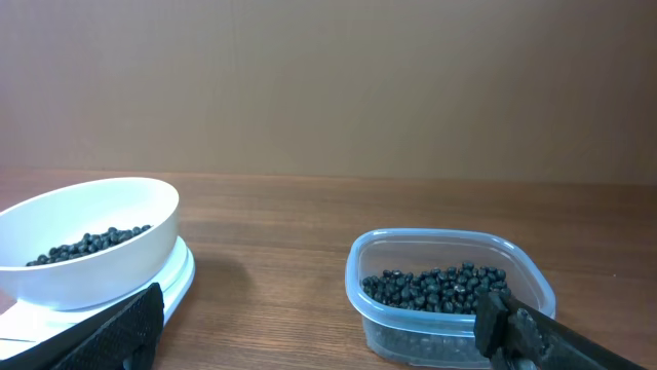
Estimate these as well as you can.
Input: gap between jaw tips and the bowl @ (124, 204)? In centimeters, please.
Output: Approximately 37.8cm
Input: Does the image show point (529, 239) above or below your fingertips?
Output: Above
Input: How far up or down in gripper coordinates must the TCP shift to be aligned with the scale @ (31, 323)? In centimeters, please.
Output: 16.5cm down
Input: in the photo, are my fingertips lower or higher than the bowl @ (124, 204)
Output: Lower
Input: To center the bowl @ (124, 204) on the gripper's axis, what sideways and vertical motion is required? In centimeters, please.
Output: 23.8cm left, then 11.2cm down
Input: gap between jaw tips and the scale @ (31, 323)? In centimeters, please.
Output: Approximately 34.3cm
